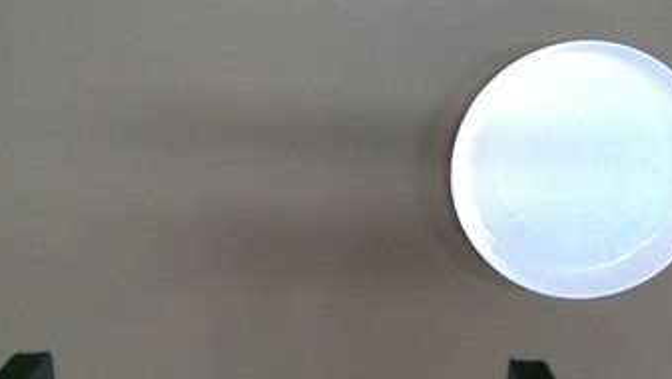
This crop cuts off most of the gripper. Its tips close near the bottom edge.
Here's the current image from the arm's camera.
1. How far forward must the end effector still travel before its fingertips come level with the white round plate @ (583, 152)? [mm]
Around 386 millimetres.
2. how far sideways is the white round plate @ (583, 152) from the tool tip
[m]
0.190 metres right.
